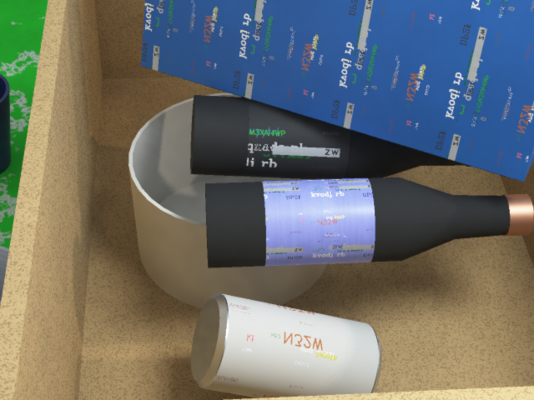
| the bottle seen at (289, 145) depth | 0.764 meters. |
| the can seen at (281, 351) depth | 0.700 meters. |
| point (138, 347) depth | 0.803 meters. |
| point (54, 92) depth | 0.685 meters. |
